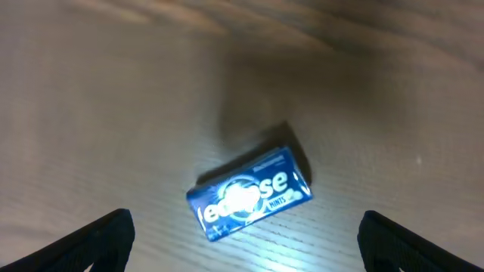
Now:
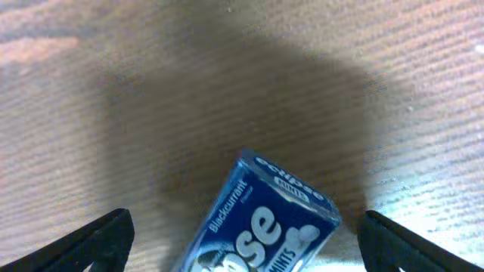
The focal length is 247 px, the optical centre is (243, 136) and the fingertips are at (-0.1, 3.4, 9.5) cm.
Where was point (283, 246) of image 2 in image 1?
[282, 195]
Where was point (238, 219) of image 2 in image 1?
[269, 171]
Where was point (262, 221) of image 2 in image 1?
[279, 178]
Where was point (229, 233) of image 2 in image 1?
[260, 176]
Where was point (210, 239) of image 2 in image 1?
[250, 173]
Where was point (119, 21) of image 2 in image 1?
[257, 37]
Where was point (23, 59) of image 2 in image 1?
[191, 22]
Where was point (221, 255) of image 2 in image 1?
[251, 184]
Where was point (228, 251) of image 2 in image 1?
[255, 183]
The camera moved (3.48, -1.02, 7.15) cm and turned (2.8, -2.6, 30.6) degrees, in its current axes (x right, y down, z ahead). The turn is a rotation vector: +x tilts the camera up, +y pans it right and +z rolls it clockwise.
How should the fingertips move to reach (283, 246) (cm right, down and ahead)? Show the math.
Match in image 1: (282, 195)
Lens distortion: small
Corrected for the turn = (282, 195) rotated by (-2.8, 2.6, -30.6) degrees = (322, 176)
Parallax in y = 176 - 246 = -70 px
Pixels from centre = 176 - 136 = 40 px
Depth = (focal length · move down - pixels from centre · move ahead) / parallax = (247 · (-1.02) - 40 · 7.15) / (-70) = (-251.94 - 286) / (-70) = -537.94 / (-70) = 7.7 cm
Right of the camera = (x - centre x) · depth / focal length = (283 - 243) · 7.7 / 247 = 1.2 cm
Down from the camera = (y - centre y) · depth / focal length = (246 - 136) · 7.7 / 247 = 3.4 cm
Offset = (right, down, depth) - fingertips = (1.2, 3.4, 7.7) - (-0.1, 3.4, 9.5) = (1.3, 0.0, -1.8) cm
Between the fingers? yes
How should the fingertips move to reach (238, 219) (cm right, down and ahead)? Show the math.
Match in image 1: (269, 171)
Lens distortion: small
Corrected for the turn = (269, 171) rotated by (-2.8, 2.6, -30.6) degrees = (298, 162)
Parallax in x = 298 - 238 = 60 px
Pixels from centre = 298 - 243 = 55 px
Depth = (focal length · move right - pixels from centre · move ahead) / parallax = (247 · 3.48 - 55 · 7.15) / 60 = (859.56 - 393.25) / 60 = 466.31 / 60 = 7.8 cm
Right of the camera = (x - centre x) · depth / focal length = (238 - 243) · 7.8 / 247 = -0.2 cm
Down from the camera = (y - centre y) · depth / focal length = (219 - 136) · 7.8 / 247 = 2.6 cm
Offset = (right, down, depth) - fingertips = (-0.2, 2.6, 7.8) - (-0.1, 3.4, 9.5) = (-0.1, -0.8, -1.7) cm
Between the fingers? maybe
